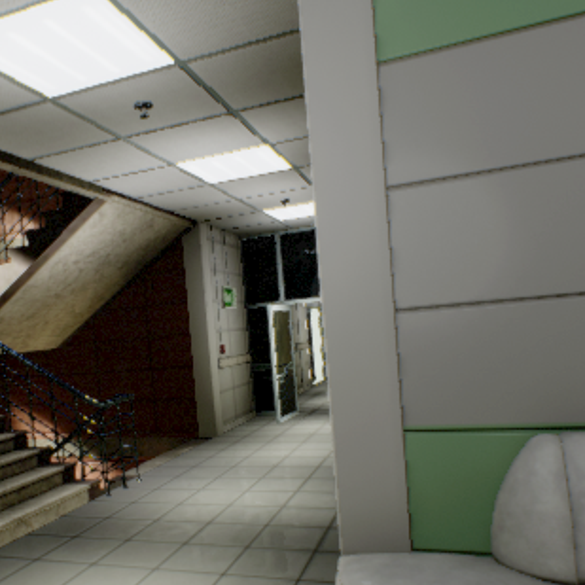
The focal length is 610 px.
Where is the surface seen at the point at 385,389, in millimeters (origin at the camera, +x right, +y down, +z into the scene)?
(368, 409, 2557)

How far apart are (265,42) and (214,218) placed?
5.42 metres

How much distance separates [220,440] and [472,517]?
6.62m

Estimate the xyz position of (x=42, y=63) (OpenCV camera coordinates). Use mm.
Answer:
(-1529, -1376, 3661)

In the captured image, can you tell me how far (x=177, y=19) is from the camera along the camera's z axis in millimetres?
3431

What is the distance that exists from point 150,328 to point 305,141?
464cm

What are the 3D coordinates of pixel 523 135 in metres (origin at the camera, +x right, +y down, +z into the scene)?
(0.84, -0.57, 2.51)

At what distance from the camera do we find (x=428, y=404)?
255 cm

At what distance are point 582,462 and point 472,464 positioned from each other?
40 cm

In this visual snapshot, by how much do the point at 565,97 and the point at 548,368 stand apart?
994 mm

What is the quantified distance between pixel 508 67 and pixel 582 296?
902mm

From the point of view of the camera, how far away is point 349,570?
7.64ft

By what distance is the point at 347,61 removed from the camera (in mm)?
2650

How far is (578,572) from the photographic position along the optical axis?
2.13 meters

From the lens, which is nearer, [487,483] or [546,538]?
[546,538]

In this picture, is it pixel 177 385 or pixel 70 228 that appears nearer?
pixel 70 228

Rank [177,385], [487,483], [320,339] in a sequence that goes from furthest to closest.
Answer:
[320,339]
[177,385]
[487,483]

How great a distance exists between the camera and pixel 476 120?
255cm

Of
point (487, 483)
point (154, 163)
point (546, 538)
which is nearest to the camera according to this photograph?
point (546, 538)

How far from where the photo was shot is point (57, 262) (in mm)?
7248

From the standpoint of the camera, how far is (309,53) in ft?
8.83

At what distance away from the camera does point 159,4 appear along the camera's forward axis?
3.26m

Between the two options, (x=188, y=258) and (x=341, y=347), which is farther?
(x=188, y=258)
